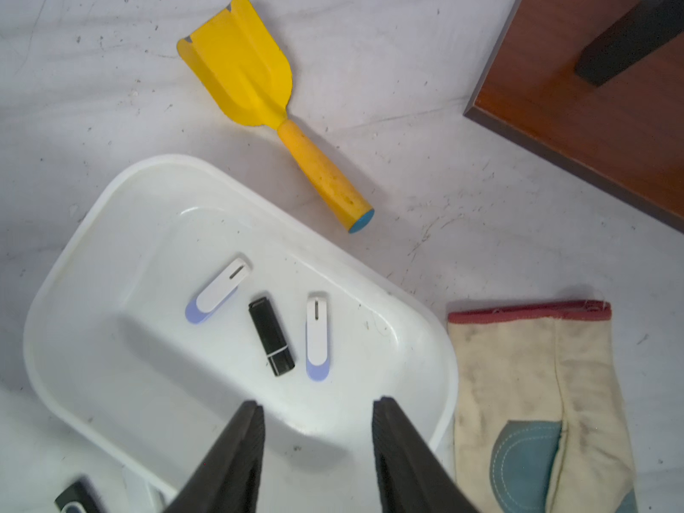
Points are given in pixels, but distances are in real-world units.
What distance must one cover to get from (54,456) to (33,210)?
0.185 meters

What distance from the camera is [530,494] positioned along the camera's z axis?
23.6cm

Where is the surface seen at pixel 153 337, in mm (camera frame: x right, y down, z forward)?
(-153, 61, 220)

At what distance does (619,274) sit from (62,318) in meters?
0.432

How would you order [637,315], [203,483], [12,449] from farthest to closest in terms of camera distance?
1. [637,315]
2. [12,449]
3. [203,483]

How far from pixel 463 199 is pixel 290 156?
5.98 inches

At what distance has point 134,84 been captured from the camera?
23.2cm

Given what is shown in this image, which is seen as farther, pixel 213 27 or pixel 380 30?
pixel 380 30

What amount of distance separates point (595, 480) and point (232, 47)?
416 millimetres

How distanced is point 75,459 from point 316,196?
274 mm

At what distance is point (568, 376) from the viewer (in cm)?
24.2

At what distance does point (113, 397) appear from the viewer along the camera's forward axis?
18.0 centimetres

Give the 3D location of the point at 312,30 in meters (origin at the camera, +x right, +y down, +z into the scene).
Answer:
(-0.027, -0.188, 0.252)

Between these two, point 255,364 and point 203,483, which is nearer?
point 203,483

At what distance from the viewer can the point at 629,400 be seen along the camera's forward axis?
0.851ft

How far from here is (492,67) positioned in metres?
0.248

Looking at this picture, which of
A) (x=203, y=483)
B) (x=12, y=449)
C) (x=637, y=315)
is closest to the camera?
(x=203, y=483)

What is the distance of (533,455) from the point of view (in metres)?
0.238

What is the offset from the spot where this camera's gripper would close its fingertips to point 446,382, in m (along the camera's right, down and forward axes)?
(0.072, 0.024, 0.091)

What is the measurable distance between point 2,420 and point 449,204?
1.304ft

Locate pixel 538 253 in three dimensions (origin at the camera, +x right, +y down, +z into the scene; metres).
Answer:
(0.164, -0.002, 0.260)

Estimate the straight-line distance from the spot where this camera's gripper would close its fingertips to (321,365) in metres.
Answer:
0.139

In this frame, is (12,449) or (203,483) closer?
(203,483)

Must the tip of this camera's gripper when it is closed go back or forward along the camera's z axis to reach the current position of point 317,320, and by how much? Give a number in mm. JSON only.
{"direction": "forward", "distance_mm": 136}

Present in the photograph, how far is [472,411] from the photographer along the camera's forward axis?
23.4 centimetres

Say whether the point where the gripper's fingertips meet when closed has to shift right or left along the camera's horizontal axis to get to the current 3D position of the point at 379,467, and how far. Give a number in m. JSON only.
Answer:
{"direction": "right", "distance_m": 0.020}

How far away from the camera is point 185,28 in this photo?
0.786 ft
